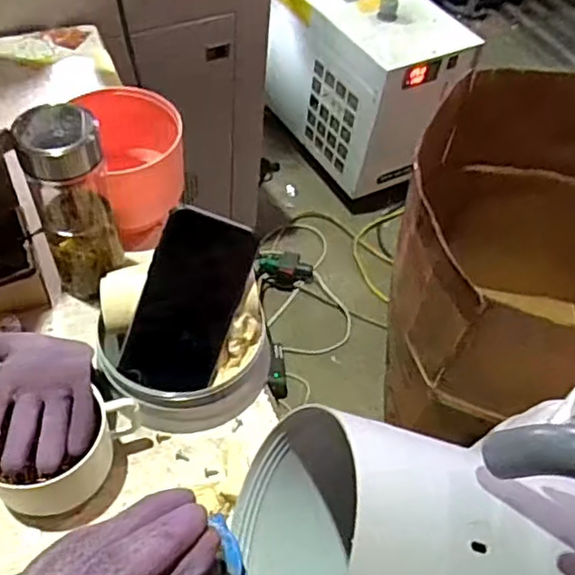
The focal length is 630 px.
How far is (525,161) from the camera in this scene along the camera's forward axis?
4.726ft

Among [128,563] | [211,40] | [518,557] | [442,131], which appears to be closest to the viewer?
[128,563]

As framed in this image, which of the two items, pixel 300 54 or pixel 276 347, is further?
pixel 300 54

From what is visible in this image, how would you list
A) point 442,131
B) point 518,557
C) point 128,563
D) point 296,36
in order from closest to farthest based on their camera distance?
point 128,563, point 518,557, point 442,131, point 296,36

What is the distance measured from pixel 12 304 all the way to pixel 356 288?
3.464ft

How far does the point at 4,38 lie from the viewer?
36.13 inches

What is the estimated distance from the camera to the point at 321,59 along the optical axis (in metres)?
1.62

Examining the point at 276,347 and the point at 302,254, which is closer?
the point at 276,347

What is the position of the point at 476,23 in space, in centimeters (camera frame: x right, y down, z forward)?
(75.7, -106.0, 266.1)

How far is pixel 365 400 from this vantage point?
1355mm

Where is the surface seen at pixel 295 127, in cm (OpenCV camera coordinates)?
(2.1, -45.9, 185.0)

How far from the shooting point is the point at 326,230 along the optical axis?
68.38 inches

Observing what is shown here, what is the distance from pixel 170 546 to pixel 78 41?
36.03 inches

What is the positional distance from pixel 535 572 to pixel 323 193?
1.56 meters

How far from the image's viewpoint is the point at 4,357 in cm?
51.7

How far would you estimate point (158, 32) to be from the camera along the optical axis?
43.65 inches

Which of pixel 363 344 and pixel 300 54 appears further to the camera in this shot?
pixel 300 54

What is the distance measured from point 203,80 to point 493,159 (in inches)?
26.56

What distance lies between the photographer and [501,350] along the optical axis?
944 millimetres

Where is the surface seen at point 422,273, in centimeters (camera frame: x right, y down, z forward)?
(20.5, -2.1, 98.1)

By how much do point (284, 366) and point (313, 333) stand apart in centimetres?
11.5

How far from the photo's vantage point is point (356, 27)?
1.51 m

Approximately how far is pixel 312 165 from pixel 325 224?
23.6 centimetres
